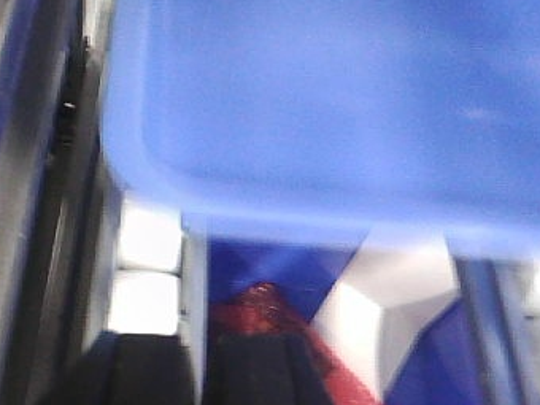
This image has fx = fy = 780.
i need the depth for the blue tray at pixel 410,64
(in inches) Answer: 14 in
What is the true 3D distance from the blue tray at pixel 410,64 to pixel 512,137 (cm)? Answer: 5 cm
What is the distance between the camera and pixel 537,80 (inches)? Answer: 14 in
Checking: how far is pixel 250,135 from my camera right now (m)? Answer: 0.29 m
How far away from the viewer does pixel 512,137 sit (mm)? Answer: 333 mm
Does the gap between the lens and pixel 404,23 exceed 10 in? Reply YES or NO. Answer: YES
